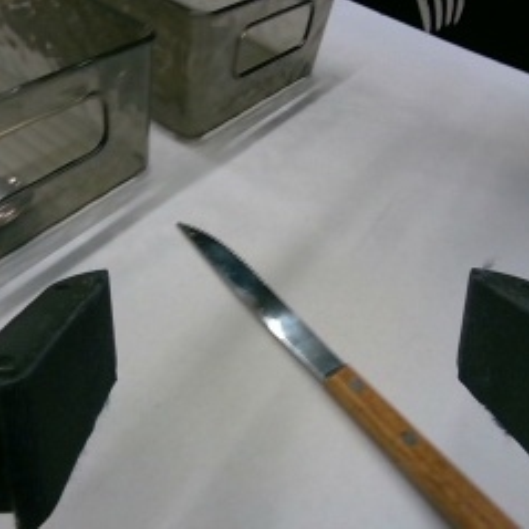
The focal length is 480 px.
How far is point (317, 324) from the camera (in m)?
0.218
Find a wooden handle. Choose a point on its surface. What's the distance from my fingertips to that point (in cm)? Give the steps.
Where the fingertips would meet: at (293, 291), depth ≈ 11.2 cm
Wooden handle: at (465, 507), depth ≈ 16.3 cm
Forward = object depth - fingertip depth = 16.3 - 11.2 = 5.1 cm
Right of the fingertips ≈ 6.4 cm
Down from the fingertips ≈ 7.7 cm
Distance = √(forward² + right² + down²) = √(5.1² + 6.4² + 7.7²) = 11.2 cm
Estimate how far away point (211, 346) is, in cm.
20.2
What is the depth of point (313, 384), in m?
0.198
